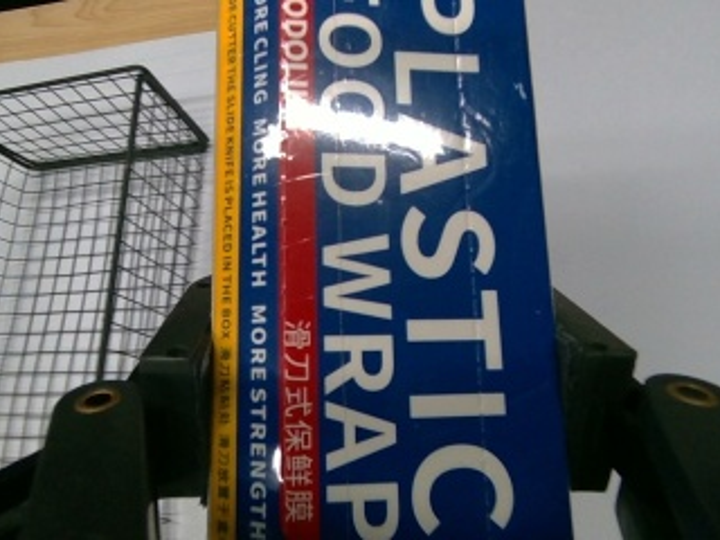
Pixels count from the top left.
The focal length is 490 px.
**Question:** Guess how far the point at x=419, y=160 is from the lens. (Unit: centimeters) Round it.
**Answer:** Looks like 7 cm.

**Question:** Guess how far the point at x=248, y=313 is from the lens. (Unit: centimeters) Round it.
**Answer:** Looks like 6 cm.

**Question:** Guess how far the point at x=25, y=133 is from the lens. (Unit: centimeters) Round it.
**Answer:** Looks like 36 cm.

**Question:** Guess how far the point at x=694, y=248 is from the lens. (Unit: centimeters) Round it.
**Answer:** Looks like 25 cm.

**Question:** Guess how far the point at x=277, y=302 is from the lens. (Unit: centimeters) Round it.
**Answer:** Looks like 6 cm.

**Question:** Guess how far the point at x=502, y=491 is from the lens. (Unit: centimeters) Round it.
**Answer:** Looks like 6 cm.

